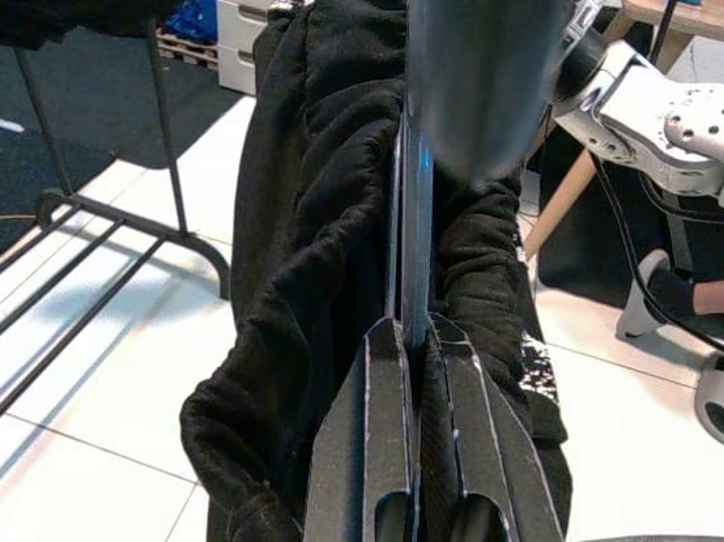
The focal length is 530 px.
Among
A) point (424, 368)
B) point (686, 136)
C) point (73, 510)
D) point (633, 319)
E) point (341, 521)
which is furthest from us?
point (633, 319)

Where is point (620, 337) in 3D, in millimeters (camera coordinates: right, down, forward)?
(623, 161, 1264)

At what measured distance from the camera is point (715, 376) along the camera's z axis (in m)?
1.15

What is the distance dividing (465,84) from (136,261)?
1.06 m

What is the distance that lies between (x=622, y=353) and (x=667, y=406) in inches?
5.83

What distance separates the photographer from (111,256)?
1.13 m

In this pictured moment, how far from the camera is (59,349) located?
87.7 cm

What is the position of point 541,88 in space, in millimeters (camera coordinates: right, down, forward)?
(27, -28, 79)

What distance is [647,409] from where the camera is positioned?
3.692 ft

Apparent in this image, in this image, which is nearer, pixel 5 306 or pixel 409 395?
pixel 409 395

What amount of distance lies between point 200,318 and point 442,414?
1.06 metres

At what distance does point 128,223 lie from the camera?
41.65 inches

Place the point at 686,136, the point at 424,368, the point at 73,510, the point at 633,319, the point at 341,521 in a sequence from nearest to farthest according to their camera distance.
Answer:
the point at 341,521 → the point at 424,368 → the point at 686,136 → the point at 73,510 → the point at 633,319

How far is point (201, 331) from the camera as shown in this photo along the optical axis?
3.484 ft

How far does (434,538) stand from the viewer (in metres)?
0.07

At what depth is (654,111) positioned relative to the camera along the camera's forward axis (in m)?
0.30

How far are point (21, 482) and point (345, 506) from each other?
3.187 feet

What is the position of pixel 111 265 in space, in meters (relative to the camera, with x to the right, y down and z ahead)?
(-0.519, -0.011, 1.111)

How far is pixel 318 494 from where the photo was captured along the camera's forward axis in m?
0.07

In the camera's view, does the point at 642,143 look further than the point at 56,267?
No

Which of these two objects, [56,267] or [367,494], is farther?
[56,267]

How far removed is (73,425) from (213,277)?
0.39 m
